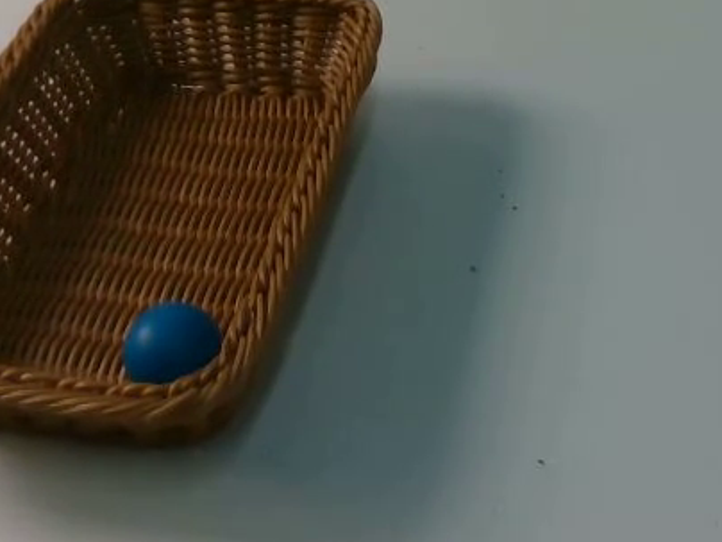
Query: Work out how far the ball seen at (172,342) is from the camera's viewpoint. (Unit: centimeters) Tell me briefly.
Result: 45.7 centimetres.
Query: From where this photo was taken, how far away is the basket seen at (61,401), in centimeters? Tell me briefly.
Result: About 42.9 centimetres.
Query: How far apart are the basket seen at (61,401) and the ball seen at (172,342) in real space, point to point, in centimeters? Tell me briefly.
Result: Roughly 5.1 centimetres in a straight line.
Query: Next: depth of the surface at (651,281) minus depth of the surface at (170,383). (Unit: centimeters) Tell me briefly.
Result: 8.5 centimetres farther.
Query: What's nearer the camera in this picture, the surface at (213,403) or the surface at (336,79)? Tell me briefly.
Result: The surface at (213,403) is closest.
